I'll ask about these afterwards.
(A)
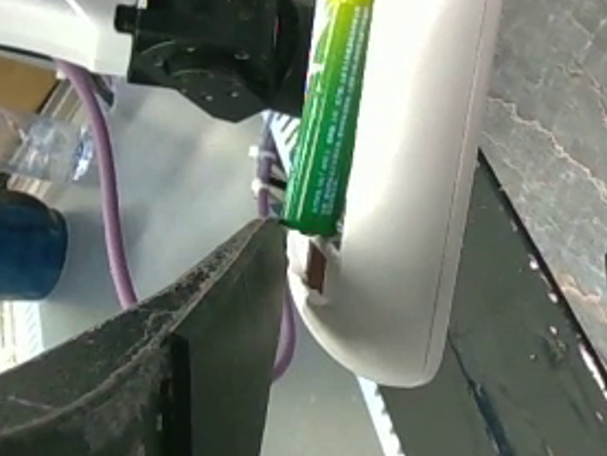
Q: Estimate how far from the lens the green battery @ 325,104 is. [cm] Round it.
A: ~14 cm
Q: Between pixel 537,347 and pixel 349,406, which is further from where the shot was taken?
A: pixel 349,406
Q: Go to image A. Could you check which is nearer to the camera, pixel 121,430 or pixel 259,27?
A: pixel 121,430
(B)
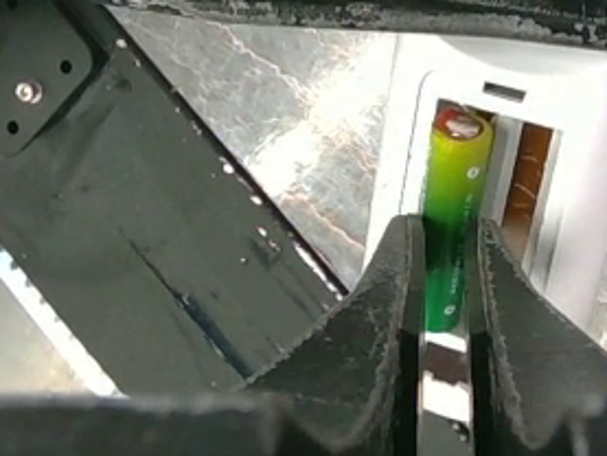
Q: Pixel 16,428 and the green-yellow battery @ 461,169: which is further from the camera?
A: the green-yellow battery @ 461,169
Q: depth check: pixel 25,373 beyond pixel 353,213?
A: yes
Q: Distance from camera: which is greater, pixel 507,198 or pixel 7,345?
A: pixel 7,345
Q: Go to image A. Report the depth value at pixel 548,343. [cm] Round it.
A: ~37 cm
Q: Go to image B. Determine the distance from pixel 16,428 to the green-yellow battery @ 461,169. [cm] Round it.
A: ~11 cm
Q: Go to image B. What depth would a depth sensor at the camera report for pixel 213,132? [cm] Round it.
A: ~39 cm
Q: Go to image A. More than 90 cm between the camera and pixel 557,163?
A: no
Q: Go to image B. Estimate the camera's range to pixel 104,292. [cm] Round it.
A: ~42 cm
